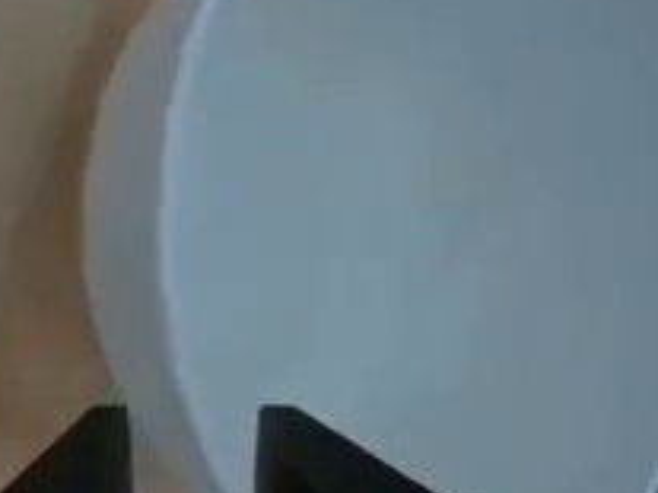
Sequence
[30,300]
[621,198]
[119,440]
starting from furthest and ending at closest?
[621,198] > [30,300] > [119,440]

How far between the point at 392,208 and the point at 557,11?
55 millimetres

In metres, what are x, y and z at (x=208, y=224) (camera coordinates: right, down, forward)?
(-0.027, -0.005, 0.224)

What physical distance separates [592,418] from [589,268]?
33 millimetres

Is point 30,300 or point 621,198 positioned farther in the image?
point 621,198

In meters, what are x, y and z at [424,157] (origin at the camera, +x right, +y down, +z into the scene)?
(0.020, -0.020, 0.250)

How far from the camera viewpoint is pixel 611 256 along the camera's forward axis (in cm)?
24.3

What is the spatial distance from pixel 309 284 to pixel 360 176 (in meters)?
0.03

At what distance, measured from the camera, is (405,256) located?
0.25 meters

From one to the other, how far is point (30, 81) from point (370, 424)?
0.11 meters

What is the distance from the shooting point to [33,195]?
0.714 ft

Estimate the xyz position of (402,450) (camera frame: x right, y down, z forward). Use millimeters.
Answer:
(15, 44, 230)

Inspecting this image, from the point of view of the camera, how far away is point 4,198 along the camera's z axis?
21.3cm

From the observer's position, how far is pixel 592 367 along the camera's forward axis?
23.7 centimetres

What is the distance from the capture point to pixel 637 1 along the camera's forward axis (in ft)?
0.77

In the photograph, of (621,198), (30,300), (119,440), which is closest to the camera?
(119,440)

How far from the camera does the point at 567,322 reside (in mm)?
242

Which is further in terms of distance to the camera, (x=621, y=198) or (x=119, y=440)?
(x=621, y=198)

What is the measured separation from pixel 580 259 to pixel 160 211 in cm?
12.1

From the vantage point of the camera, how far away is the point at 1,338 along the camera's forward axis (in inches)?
8.44

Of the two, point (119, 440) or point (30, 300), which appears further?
point (30, 300)

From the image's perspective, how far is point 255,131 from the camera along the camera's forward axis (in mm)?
231

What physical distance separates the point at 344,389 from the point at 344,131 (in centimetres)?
5.9
